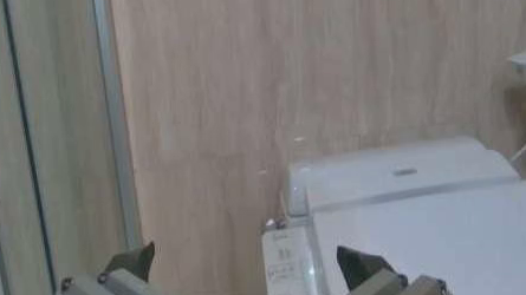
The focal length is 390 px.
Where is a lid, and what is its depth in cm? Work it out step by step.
Position in the image: (378, 175)
Opposite edges: (284, 190), (500, 155)
Size in pixels = sqrt((500 - 284)^2 + (190 - 155)^2) = 219 px
True size ≈ 40.7 cm
Depth = focal length * true size / size in pixels = 390 * 40.7 / 219 = 72.5 cm
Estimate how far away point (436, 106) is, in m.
0.906
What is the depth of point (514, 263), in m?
0.565
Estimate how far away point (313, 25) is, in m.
0.910
